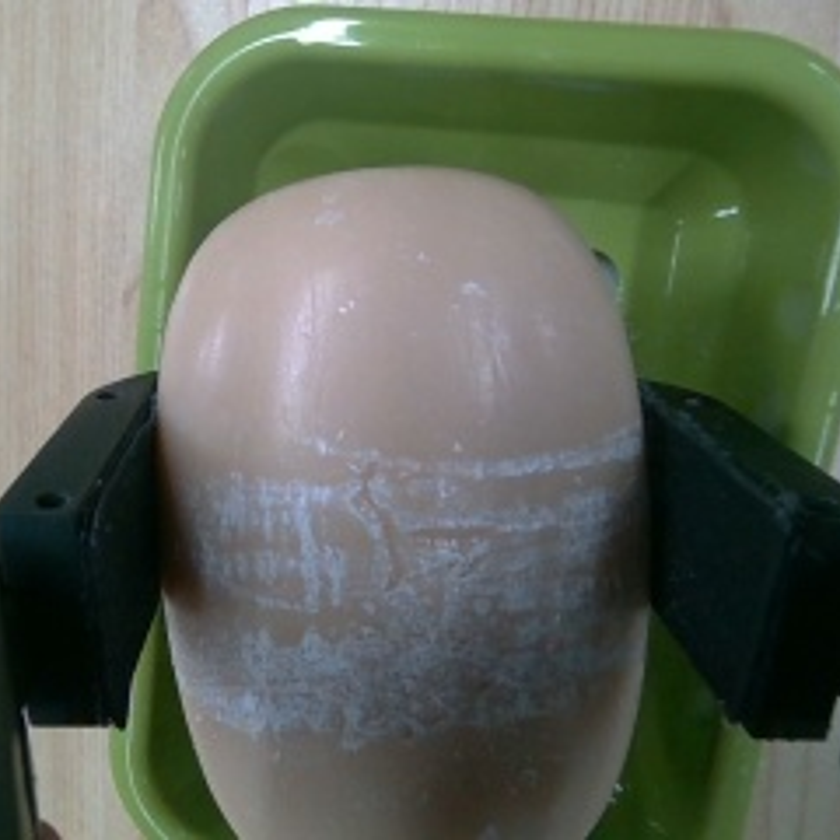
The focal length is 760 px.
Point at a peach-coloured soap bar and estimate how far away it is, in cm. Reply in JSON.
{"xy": [404, 432], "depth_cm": 6.7}
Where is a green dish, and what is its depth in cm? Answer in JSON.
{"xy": [698, 138], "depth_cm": 10.1}
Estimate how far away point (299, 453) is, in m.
0.068
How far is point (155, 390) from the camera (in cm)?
8.8
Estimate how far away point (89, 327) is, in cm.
14.4
